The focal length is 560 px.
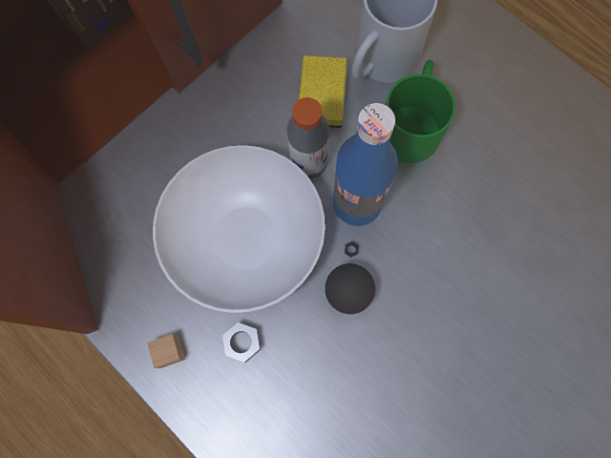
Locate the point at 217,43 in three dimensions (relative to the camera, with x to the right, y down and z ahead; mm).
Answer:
(-111, -233, 701)

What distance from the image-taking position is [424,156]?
674 millimetres

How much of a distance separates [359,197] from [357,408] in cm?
23.9

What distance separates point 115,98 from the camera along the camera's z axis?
71.6 centimetres

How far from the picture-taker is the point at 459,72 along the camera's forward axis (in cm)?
72.0

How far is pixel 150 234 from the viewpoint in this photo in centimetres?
67.6

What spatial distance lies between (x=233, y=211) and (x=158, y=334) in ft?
0.554

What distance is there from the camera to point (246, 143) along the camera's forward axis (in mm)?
703

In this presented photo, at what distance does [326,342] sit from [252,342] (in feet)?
0.278

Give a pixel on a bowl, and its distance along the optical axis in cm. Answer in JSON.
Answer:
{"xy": [239, 229], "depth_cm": 67.1}

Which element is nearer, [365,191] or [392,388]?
[365,191]

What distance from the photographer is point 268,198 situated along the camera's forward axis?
2.216ft

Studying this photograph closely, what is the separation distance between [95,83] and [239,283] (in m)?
0.326

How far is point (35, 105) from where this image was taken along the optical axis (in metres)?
0.716

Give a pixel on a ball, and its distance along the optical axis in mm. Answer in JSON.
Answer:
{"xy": [349, 288], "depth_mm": 598}

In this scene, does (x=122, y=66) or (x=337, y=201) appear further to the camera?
(x=122, y=66)

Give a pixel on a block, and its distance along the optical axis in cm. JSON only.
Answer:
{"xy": [166, 351], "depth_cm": 61.3}

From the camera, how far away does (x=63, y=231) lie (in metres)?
0.653

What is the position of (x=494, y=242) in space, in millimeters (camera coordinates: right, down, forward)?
(224, 16, 664)

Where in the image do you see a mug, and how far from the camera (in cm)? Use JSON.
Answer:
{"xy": [419, 114], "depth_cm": 70.2}

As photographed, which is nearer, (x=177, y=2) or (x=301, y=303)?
(x=177, y=2)
